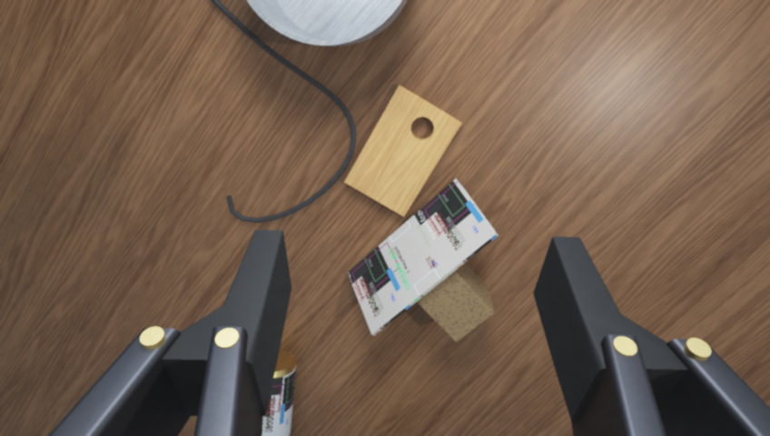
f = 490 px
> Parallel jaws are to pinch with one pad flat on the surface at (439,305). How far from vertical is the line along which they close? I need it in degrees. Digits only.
0
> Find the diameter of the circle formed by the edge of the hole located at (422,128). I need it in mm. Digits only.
21
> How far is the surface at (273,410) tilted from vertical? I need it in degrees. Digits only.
62
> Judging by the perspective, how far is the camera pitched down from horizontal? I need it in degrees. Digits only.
73
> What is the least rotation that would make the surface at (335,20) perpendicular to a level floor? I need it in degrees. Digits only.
90
